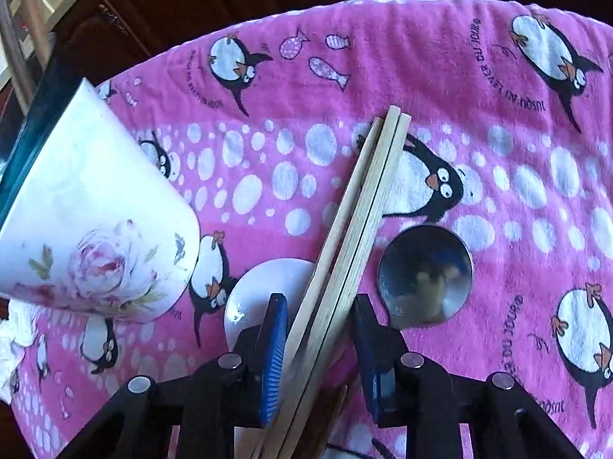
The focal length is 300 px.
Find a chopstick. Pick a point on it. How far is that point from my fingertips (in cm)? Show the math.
Where the fingertips would meet: at (316, 311), depth: about 12.9 cm
Chopstick: at (282, 435), depth: about 10.0 cm
Forward = object depth - fingertip depth = 10.0 - 12.9 = -2.9 cm
Right of the fingertips: about -1.4 cm
Down from the fingertips: about 4.7 cm
Straight-line distance = sqrt(forward^2 + right^2 + down^2) = sqrt((-2.9)^2 + (-1.4)^2 + 4.7^2) = 5.7 cm
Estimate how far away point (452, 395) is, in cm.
6.3
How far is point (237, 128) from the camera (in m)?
0.184
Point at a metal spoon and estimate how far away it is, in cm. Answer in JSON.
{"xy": [426, 268], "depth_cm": 11.2}
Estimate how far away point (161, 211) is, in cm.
14.1
